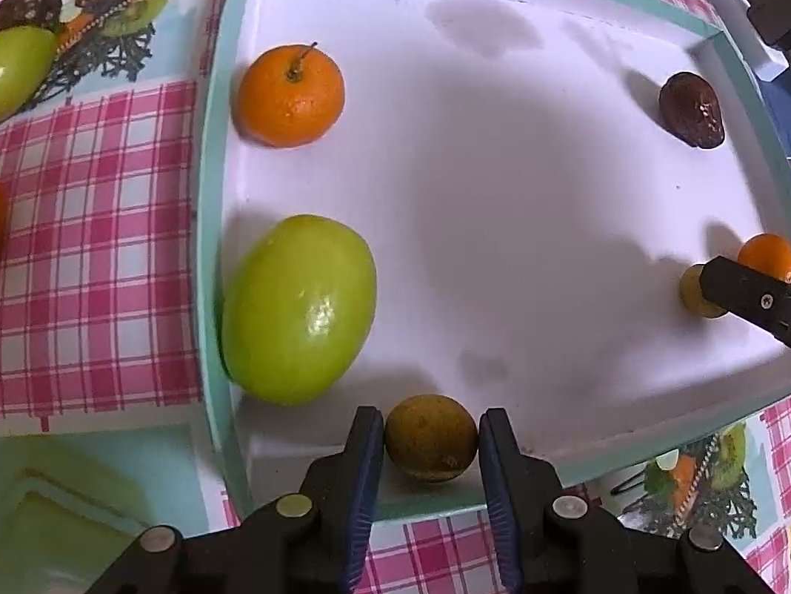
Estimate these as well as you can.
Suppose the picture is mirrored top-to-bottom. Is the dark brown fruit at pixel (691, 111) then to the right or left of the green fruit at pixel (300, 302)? right
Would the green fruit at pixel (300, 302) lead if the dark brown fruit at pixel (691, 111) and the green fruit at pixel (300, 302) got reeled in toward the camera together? yes
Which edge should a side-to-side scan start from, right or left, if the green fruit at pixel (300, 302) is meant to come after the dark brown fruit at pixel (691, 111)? right
